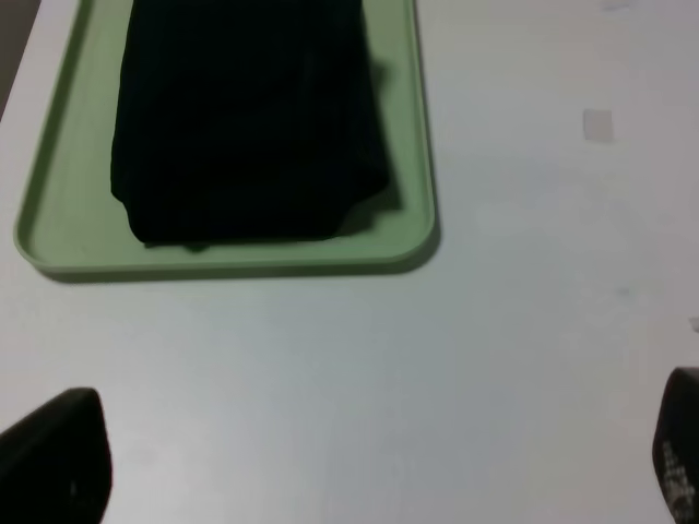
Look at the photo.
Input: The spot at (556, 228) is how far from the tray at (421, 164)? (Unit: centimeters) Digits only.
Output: 9.9
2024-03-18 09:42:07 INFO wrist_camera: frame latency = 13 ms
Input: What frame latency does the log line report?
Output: 13 ms
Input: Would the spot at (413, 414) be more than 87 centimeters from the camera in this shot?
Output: No.
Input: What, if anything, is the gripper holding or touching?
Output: Nothing.
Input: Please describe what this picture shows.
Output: A folded dark cloth lies on a light green tray on a white tabletop, with black gripper fingers visible at the lower left and right edges.
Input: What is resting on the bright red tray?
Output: The tray is green; a dark folded cloth rests on it.
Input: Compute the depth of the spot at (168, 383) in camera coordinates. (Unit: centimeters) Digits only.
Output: 38.3
